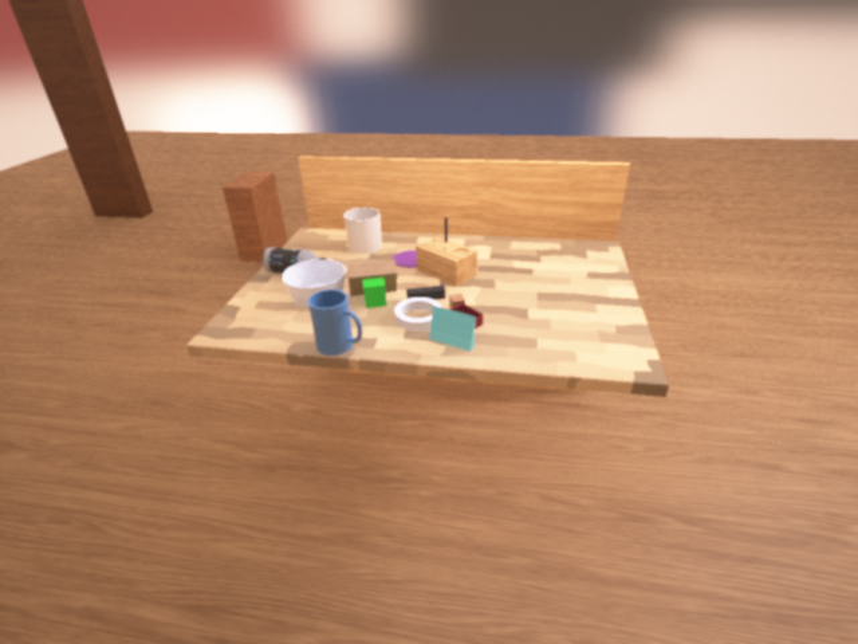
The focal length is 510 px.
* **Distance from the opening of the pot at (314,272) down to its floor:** 6.0 cm
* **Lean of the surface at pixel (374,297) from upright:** 0°
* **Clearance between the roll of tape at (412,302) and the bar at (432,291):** 2.0 cm
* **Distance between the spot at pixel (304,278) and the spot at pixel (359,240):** 21.6 cm
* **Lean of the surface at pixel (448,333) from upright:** 15°
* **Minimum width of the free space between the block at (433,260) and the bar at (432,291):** 4.6 cm
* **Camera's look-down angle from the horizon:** 33°
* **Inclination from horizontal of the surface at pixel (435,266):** 90°
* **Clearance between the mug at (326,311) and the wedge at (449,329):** 14.3 cm
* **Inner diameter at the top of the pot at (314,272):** 14.1 cm
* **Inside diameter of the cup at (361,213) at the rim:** 9.3 cm
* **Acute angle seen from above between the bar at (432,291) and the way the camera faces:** 81°
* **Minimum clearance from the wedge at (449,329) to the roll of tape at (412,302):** 2.0 cm
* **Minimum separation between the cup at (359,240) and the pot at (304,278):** 17.0 cm
